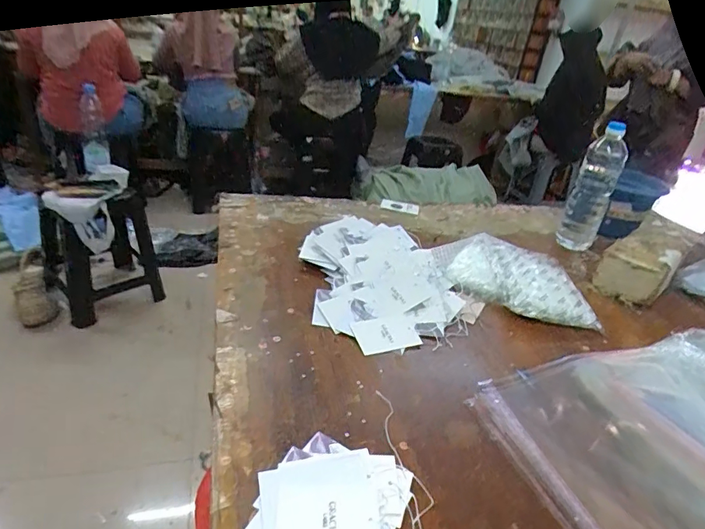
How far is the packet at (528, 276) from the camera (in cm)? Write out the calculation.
Opposite edges: (431, 252), (593, 310)
Actual size: about 30.9 cm
Size in the image = sqrt((593 - 431)^2 + (310 - 252)^2) = 172 px
Focal length: about 470 px
Depth = focal length * actual size / size in the image = 470 * 30.9 / 172 = 84.4 cm
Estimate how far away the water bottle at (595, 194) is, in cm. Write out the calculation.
Opposite edges: (620, 122), (568, 250)
Actual size: about 29.1 cm
Size in the image = sqrt((620 - 568)^2 + (250 - 122)^2) = 138 px
Depth = focal length * actual size / size in the image = 470 * 29.1 / 138 = 99.1 cm
